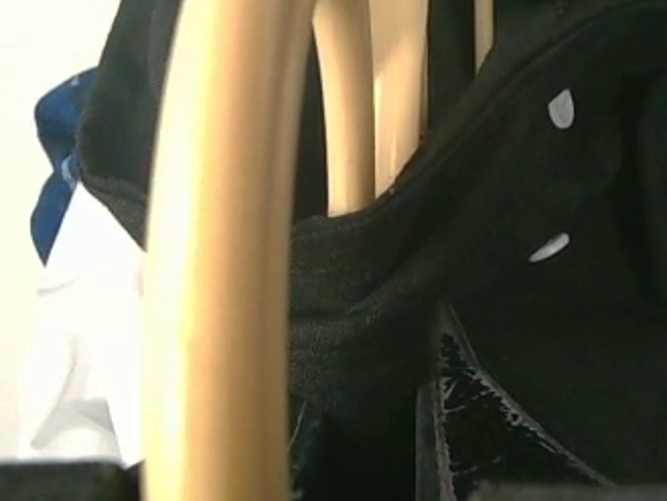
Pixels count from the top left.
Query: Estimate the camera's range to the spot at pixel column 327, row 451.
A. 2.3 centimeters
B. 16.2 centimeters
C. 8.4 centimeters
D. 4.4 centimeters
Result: C. 8.4 centimeters
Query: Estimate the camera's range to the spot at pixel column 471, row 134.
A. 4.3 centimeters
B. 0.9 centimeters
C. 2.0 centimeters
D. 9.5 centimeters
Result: D. 9.5 centimeters
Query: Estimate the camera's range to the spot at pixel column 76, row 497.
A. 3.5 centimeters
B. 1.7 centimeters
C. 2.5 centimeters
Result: A. 3.5 centimeters
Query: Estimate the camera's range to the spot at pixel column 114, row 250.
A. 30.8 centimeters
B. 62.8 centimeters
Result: A. 30.8 centimeters
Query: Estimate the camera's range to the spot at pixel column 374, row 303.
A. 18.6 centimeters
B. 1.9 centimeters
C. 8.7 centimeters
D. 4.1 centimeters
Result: C. 8.7 centimeters
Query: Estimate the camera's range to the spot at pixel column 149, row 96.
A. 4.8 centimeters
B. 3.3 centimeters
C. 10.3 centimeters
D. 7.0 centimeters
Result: C. 10.3 centimeters
